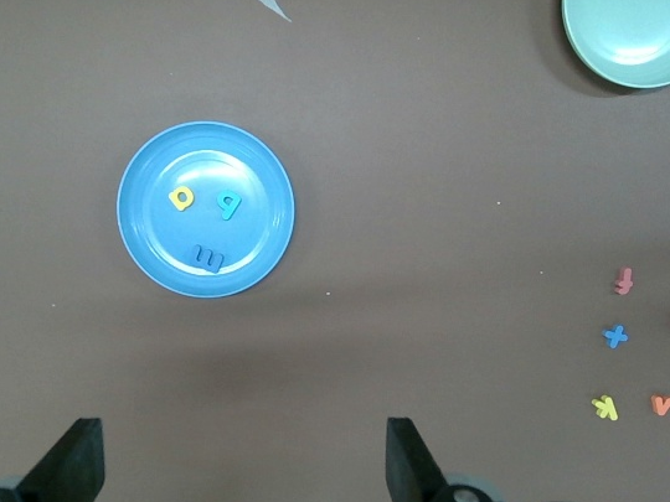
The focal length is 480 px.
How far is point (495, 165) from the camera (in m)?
0.568
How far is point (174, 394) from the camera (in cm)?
58.4
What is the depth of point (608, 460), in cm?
61.8
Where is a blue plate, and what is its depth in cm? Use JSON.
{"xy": [248, 167], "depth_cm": 55.2}
